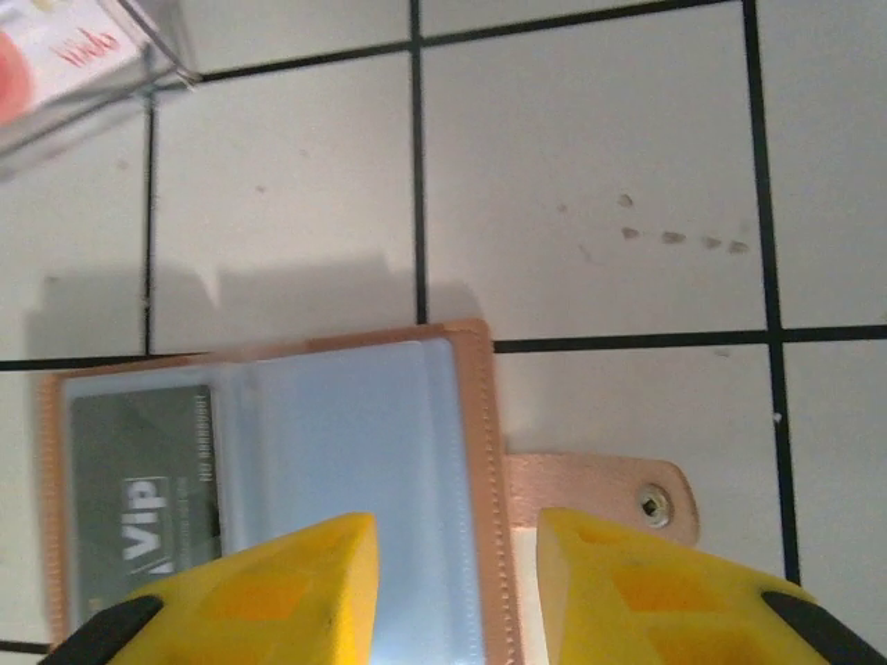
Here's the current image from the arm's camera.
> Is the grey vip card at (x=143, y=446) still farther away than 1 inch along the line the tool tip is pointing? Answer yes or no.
Yes.
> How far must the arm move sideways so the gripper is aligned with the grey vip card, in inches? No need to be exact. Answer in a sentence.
With respect to the gripper tips, the lateral displacement of the grey vip card is 4 inches left.
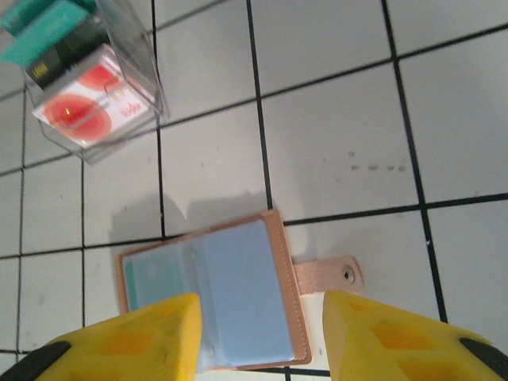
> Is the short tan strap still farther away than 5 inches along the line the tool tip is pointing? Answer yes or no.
No.
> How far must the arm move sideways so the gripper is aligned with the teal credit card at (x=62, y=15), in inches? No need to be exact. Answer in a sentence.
With respect to the gripper tips, the lateral displacement of the teal credit card at (x=62, y=15) is 6 inches left.
